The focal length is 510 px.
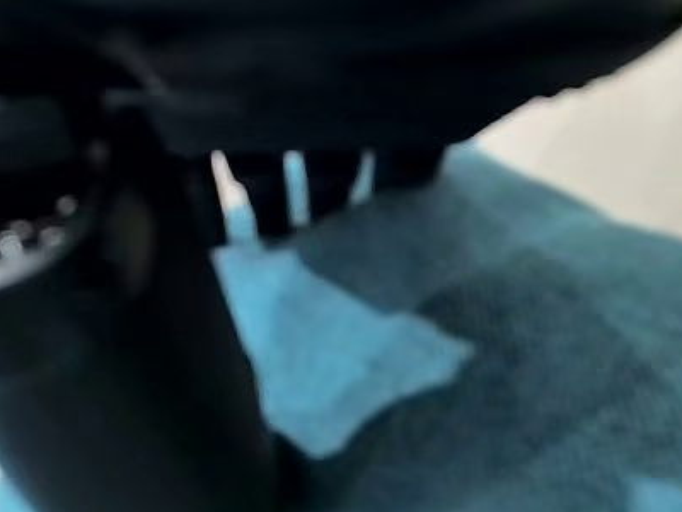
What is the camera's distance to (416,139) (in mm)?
73

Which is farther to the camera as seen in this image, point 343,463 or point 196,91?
point 343,463

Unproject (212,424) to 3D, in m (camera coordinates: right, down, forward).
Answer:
(-0.018, 0.023, 0.070)

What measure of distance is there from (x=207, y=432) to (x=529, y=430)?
0.177 feet

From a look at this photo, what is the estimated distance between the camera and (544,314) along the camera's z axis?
0.090m

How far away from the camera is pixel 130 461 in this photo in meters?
0.064

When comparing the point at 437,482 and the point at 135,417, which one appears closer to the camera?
the point at 135,417

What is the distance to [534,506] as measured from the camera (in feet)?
0.279

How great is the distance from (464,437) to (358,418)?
0.061ft

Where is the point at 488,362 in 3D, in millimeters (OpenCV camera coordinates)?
(25, 18, 90)

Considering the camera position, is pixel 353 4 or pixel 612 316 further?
pixel 612 316

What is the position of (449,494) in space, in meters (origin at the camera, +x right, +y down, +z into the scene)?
(0.018, 0.040, 0.087)

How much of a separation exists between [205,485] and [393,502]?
33 millimetres

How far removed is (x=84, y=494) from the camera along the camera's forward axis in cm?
6.4

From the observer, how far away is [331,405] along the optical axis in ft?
0.313

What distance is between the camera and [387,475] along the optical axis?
0.292ft

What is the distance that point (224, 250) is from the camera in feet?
0.356

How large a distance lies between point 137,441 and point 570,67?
0.069 m

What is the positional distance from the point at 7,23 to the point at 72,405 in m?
0.041

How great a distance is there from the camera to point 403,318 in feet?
0.320

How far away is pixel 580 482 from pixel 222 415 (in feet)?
0.196
